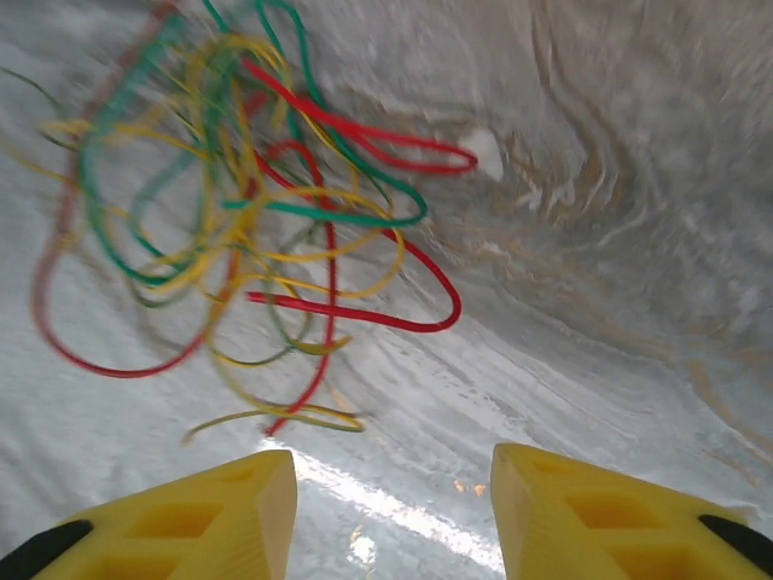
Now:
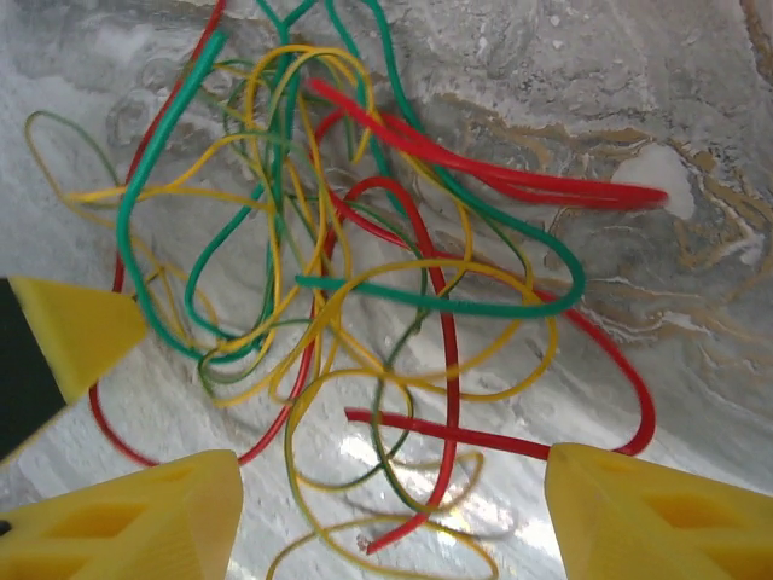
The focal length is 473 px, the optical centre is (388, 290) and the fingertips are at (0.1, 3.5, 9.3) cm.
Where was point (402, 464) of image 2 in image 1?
[298, 346]
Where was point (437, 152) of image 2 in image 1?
[333, 119]
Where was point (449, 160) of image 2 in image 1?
[340, 122]
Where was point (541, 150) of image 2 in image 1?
[408, 129]
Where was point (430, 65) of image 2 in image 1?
[334, 63]
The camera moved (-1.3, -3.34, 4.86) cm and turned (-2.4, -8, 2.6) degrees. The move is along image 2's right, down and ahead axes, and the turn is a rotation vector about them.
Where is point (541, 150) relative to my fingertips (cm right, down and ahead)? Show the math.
Match in image 1: (408, 129)
Lens distortion: small
Corrected for the turn = (408, 129) rotated by (2.4, 8, -2.6) degrees = (468, 102)
Shift in x = 468 - 541 = -73 px
Pixels from centre = 468 - 388 = 80 px
Depth = (focal length * move right - pixels from centre * move ahead) / shift = (473 * (-1.3) - 80 * 4.86) / (-73) = (-614.9 - 388.8) / (-73) = -1003.7 / (-73) = 13.7 cm
Right of the camera = (x - centre x) * depth / focal length = (541 - 388) * 13.7 / 473 = 4.4 cm
Down from the camera = (y - centre y) * depth / focal length = (150 - 290) * 13.7 / 473 = -4.1 cm
From the fingertips = (right, down, depth) - fingertips = (4.4, -4.1, 13.7) - (0.1, 3.5, 9.3) = (4.3, -7.6, 4.4) cm
Would the fingertips close on that exact spot? no
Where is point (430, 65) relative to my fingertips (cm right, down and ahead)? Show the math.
Match in image 1: (334, 63)
Lens distortion: small
Corrected for the turn = (334, 63) rotated by (2.4, 8, -2.6) degrees = (389, 41)
Shift in x = 389 - 430 = -41 px
Pixels from centre = 389 - 388 = 1 px
Depth = (focal length * move right - pixels from centre * move ahead) / shift = (473 * (-1.3) - 1 * 4.86) / (-41) = (-614.9 - 4.86) / (-41) = -619.76 / (-41) = 15.1 cm
Right of the camera = (x - centre x) * depth / focal length = (430 - 388) * 15.1 / 473 = 1.3 cm
Down from the camera = (y - centre y) * depth / focal length = (65 - 290) * 15.1 / 473 = -7.2 cm
From the fingertips = (right, down, depth) - fingertips = (1.3, -7.2, 15.1) - (0.1, 3.5, 9.3) = (1.2, -10.7, 5.8) cm
Would the fingertips close on that exact spot? no
